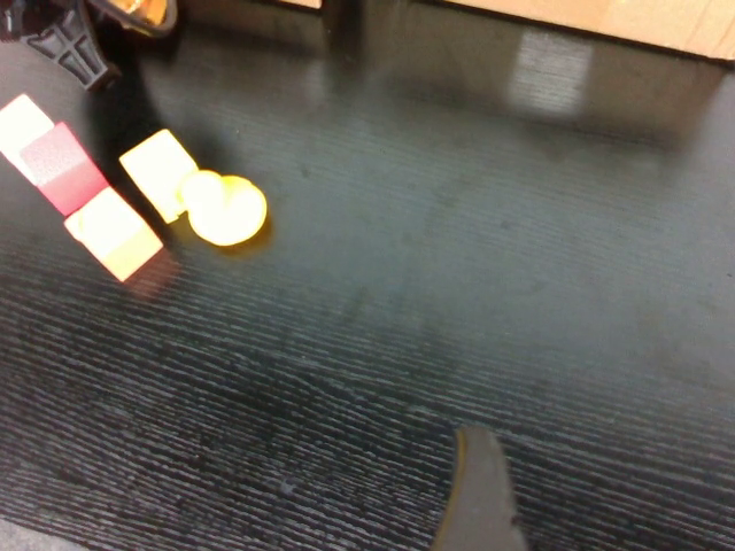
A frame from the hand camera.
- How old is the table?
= Can't tell from the photo.
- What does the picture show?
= A dark, wood-grained surface with a few bright blocks and a rounded yellow object on the left, and a grey gripper finger at the bottom edge.
- What is the Euclidean distance between the duck located at x=224, y=207 and point x=552, y=64? Answer in cm. Leave out the unit.
= 25.8
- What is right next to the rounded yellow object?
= A pale yellow block.
- Quick sanity check: the duck located at x=224, y=207 more than 72 cm out from the camera?
= no
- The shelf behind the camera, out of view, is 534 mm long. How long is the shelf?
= The shelf is 534 mm long.
